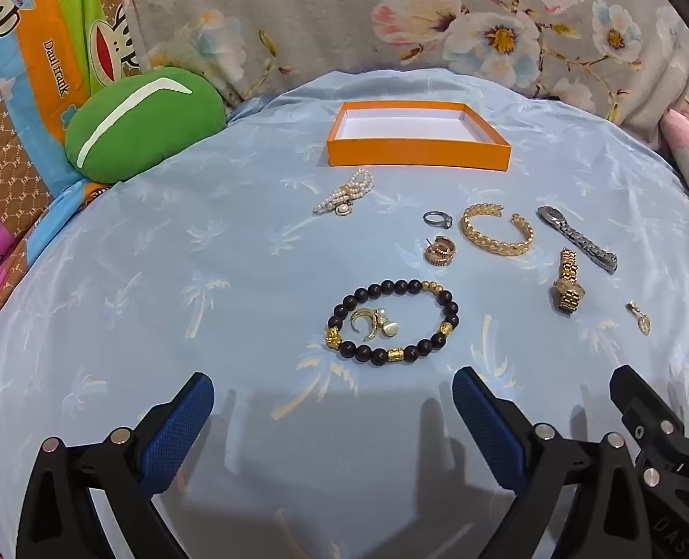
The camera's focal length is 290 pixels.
Query: Which is more close to camera, the point at (316,358) or the point at (573,246)?
Result: It's the point at (316,358).
Query: Which is more close to camera, the point at (298,107) or the point at (309,536)?
Result: It's the point at (309,536).
Query: How far does the camera sit from the point at (381,404)?
Result: I'd say 12.6 centimeters.
Query: How far away from the viewer does the point at (307,416) sit?
Result: It's about 12.4 centimeters away.
